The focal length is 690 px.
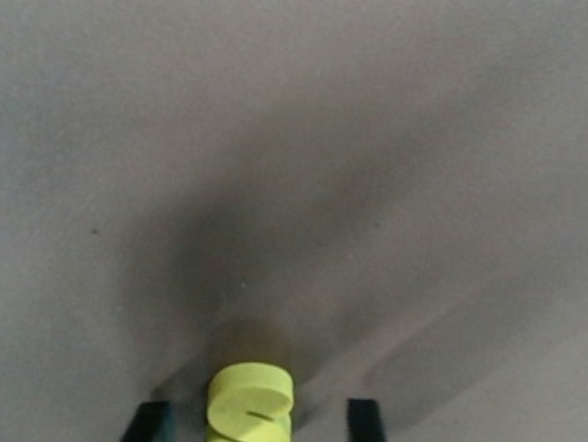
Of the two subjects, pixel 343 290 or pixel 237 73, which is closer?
pixel 237 73

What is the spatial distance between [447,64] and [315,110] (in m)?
0.027

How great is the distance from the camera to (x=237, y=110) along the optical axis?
0.425 ft

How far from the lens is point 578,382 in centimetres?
16.3

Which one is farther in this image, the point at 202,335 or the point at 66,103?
the point at 202,335

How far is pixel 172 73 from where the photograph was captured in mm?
126

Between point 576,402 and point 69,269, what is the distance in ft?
0.397

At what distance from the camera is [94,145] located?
0.130m

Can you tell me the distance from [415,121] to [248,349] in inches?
2.42

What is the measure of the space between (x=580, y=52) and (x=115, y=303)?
0.106 m

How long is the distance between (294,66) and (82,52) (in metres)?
0.039

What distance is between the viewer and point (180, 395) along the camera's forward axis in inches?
6.14

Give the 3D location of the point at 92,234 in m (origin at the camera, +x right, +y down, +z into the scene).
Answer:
(-0.040, 0.002, 0.138)

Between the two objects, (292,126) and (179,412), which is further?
(179,412)

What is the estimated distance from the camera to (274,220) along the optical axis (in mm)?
140

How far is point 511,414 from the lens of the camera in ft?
0.544

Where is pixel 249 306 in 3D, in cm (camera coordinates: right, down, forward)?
(-0.9, 1.8, 14.8)

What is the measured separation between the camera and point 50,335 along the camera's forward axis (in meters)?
0.147

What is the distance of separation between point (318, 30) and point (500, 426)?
10.5 centimetres

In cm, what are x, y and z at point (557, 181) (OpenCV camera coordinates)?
(5.5, -0.8, 14.1)

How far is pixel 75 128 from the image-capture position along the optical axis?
0.422 ft
